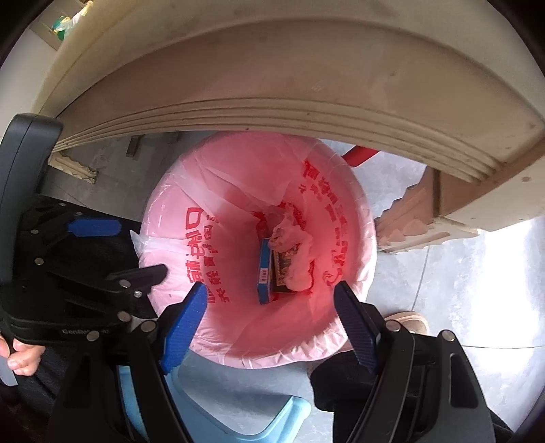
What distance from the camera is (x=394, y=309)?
1.238ft

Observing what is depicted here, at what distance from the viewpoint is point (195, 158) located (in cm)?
23.6

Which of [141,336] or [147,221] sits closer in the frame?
[141,336]

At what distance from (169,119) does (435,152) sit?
0.17 metres

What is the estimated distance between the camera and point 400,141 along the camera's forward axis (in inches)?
3.31

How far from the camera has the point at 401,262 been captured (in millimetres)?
391

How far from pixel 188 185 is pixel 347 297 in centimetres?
23.8

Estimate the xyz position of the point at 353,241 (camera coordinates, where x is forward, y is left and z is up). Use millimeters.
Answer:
(190, -80, -11)

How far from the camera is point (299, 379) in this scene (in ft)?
1.30

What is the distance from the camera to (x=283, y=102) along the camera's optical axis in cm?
8.5

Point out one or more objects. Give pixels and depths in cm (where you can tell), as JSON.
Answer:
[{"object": "crumpled white plastic bag", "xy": [296, 252], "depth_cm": 35.5}, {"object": "blue box", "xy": [264, 272], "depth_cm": 35.4}, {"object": "dark printed packet", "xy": [282, 272], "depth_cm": 37.0}, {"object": "carved table leg", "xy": [416, 218], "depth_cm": 18.7}, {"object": "light blue plastic stool", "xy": [259, 437]}]

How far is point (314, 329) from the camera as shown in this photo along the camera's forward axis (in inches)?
6.91

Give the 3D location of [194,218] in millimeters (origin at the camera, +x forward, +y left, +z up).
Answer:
(305, 115, 17)

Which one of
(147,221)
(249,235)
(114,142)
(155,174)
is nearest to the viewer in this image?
(147,221)

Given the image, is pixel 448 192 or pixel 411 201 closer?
pixel 448 192

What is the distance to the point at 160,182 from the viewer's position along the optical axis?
234mm

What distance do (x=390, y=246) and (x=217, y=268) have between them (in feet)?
0.99

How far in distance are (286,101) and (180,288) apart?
0.25 metres
